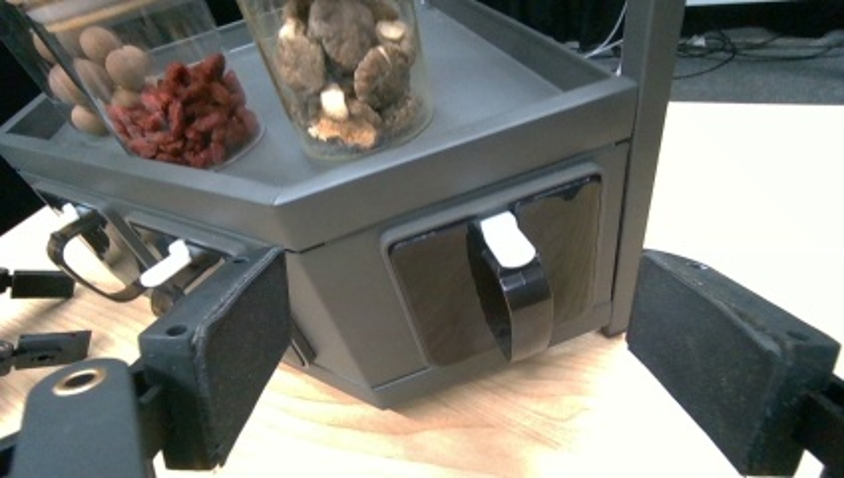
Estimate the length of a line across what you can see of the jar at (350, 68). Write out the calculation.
Physical size: about 5.9 cm
Edges: (274, 83), (421, 55)
Apparent size = sqrt((421 - 274)^2 + (83 - 55)^2) = 150 px
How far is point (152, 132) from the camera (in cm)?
18.6
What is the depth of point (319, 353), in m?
0.205
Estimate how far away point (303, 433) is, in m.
0.238
